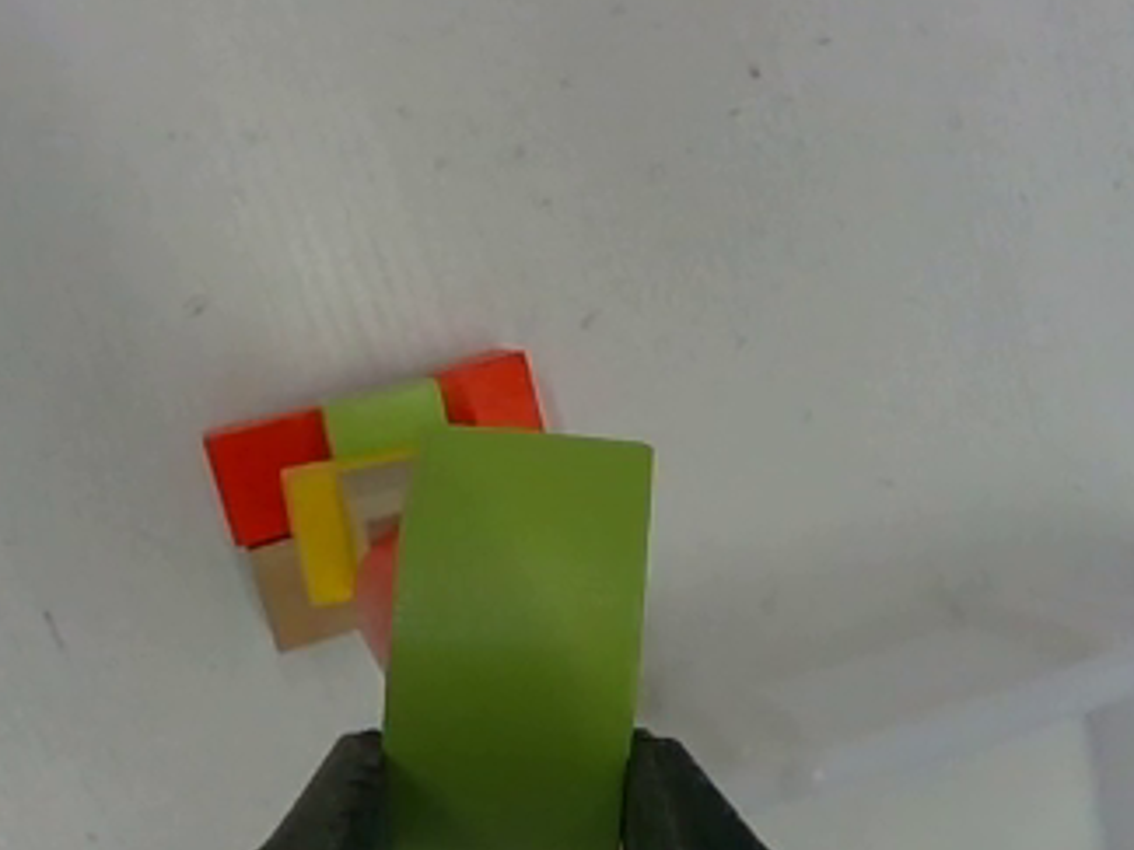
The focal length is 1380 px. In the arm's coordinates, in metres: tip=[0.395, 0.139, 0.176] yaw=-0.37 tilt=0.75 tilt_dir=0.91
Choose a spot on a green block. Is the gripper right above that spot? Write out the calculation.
Green block: pixel (512, 634)
Going straight down, the gripper lands at: (519, 732)
Gap right in the image ≈ -0.003 m
Gap up in the image ≈ 0.013 m
Image right, in the arm's axes = (cos(yaw), sin(yaw)) = (cos(-0.37), sin(-0.37)) = (0.932, -0.362)
Image up, in the arm's axes = (-sin(yaw), cos(yaw)) = (0.362, 0.932)
Move = gap right * image right + gap up * image up = -0.003 * (0.932, -0.362) + 0.013 * (0.362, 0.932) = (0.002, 0.013) m
Target = tip + move = (0.395, 0.139) + (0.002, 0.013) = (0.397, 0.152) m
Length of the move = sqrt(0.002^2 + 0.013^2) = 0.013 m
Lined up (within 0.02 m)? 0.013 < 0.02, so yes
